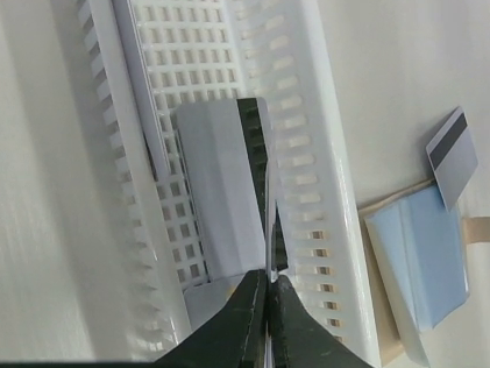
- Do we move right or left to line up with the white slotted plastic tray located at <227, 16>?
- Easy: left.
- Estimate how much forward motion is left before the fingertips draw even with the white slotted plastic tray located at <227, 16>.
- Something like 0.142 metres.
